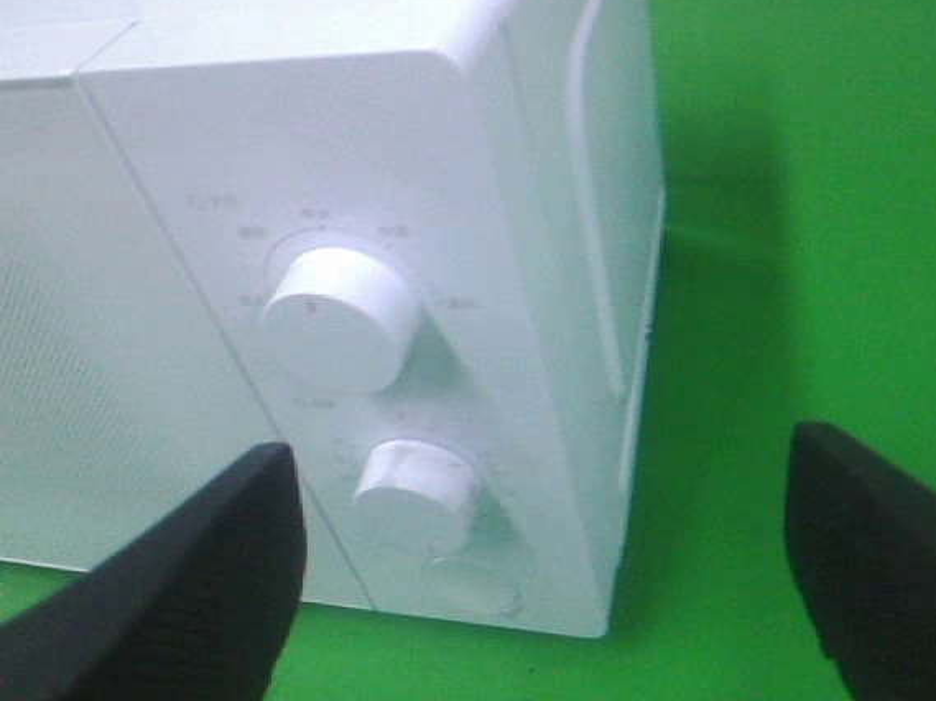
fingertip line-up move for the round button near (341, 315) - 47 millimeters to the left, 0 millimeters up
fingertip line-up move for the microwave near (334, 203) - 48 millimeters to the left, 25 millimeters up
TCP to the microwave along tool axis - 93 millimeters
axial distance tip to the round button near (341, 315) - 85 millimeters
